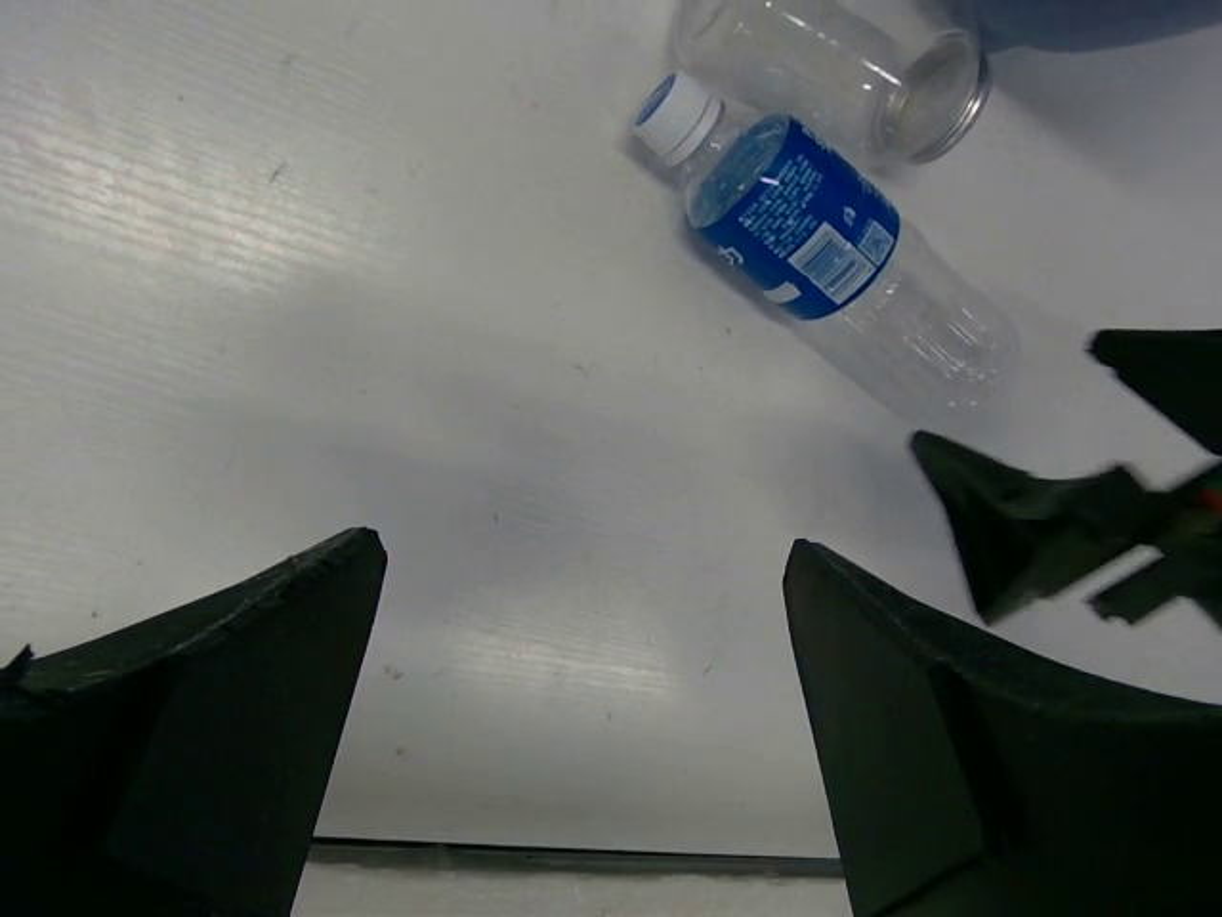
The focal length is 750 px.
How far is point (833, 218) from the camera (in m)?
0.298
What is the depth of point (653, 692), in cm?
39.0
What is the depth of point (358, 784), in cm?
33.9
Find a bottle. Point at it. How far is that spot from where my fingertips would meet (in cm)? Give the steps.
Where the fingertips would meet: at (580, 549), depth ~ 14.9 cm
Bottle: at (783, 209), depth ~ 29.4 cm
Forward = object depth - fingertip depth = 29.4 - 14.9 = 14.5 cm
Right of the fingertips ~ 7.4 cm
Down from the fingertips ~ -11.7 cm
Total distance = sqrt(forward**2 + right**2 + down**2) = sqrt(14.5**2 + 7.4**2 + (-11.7)**2) = 20.0 cm
